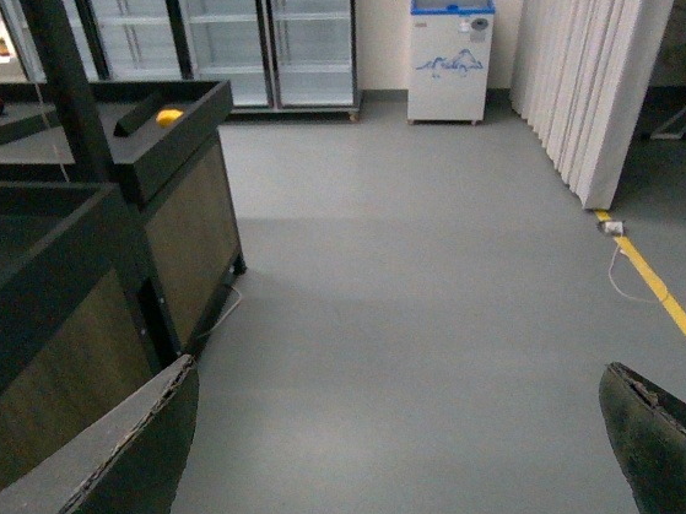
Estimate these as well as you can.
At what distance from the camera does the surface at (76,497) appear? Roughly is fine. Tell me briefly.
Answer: Around 6 cm.
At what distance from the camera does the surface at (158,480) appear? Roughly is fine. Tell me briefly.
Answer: Around 8 cm.
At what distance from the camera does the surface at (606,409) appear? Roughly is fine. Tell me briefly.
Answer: Around 10 cm.
